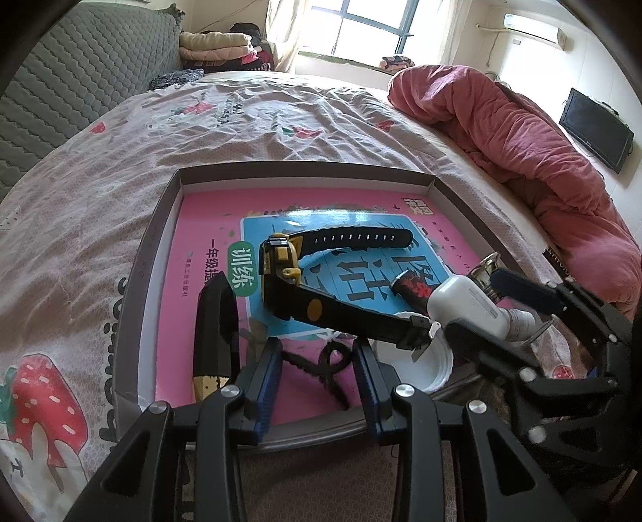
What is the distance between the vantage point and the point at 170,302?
5.32 inches

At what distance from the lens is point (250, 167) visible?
0.705 ft

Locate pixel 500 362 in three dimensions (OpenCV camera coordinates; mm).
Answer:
(82, 37, 85)

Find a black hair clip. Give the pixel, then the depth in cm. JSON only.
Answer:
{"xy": [321, 366], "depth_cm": 11.5}

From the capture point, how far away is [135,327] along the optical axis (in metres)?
0.103

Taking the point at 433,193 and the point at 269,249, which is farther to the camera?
the point at 433,193

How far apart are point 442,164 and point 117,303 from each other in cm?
50.5

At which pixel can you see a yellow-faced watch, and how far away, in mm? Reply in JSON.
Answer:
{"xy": [281, 261], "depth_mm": 117}

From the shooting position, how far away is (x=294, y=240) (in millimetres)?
154

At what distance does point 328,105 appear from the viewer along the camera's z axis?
1.505ft

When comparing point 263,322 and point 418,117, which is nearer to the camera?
point 263,322

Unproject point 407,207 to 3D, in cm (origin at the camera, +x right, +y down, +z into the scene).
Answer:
(10.0, -8.3, 25.7)

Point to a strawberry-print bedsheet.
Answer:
(80,241)

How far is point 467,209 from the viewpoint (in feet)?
0.772

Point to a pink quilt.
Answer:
[522,141]

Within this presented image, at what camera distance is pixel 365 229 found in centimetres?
18.7

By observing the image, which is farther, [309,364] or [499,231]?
[499,231]

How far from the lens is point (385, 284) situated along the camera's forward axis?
174 mm

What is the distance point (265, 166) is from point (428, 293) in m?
0.186

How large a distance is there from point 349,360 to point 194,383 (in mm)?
74

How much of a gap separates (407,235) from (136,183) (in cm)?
28.9
